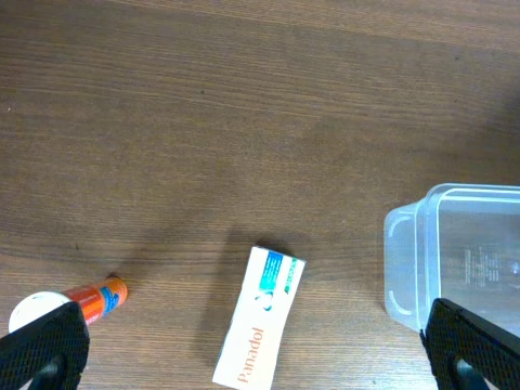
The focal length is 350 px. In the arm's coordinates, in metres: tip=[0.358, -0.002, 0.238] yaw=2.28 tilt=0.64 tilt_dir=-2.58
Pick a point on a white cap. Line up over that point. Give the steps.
White cap: pixel (43, 301)
Spot straight below the gripper: (229, 274)
Offset right in the image ≈ -0.106 m
Offset up in the image ≈ -0.009 m
Image right, in the arm's axes = (cos(yaw), sin(yaw)) = (cos(2.28), sin(2.28)) = (-0.651, 0.759)
Image up, in the arm's axes = (-sin(yaw), cos(yaw)) = (-0.759, -0.651)
Move = offset right × image right + offset up × image up = -0.106 × (-0.651, 0.759) + (-0.009) × (-0.759, -0.651) = (0.076, -0.075) m
New position = tip + move = (0.358, -0.002) + (0.076, -0.075) = (0.434, -0.077) m
Distance to move = √(0.076² + (-0.075)²) = 0.107 m
Lined up before the move (within 0.02 m)? 0.107 ≥ 0.02, so no
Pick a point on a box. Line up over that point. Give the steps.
Box: pixel (245, 367)
Spot straight below the gripper: (229, 274)
Offset right in the image ≈ 0.014 m
Offset up in the image ≈ -0.077 m
Image right, in the arm's axes = (cos(yaw), sin(yaw)) = (cos(2.28), sin(2.28)) = (-0.651, 0.759)
Image up, in the arm's axes = (-sin(yaw), cos(yaw)) = (-0.759, -0.651)
Move = offset right × image right + offset up × image up = 0.014 × (-0.651, 0.759) + (-0.077) × (-0.759, -0.651) = (0.049, 0.061) m
New position = tip + move = (0.358, -0.002) + (0.049, 0.061) = (0.407, 0.059) m
Distance to move = √(0.049² + 0.061²) = 0.078 m
Lined up before the move (within 0.02 m)? 0.078 ≥ 0.02, so no
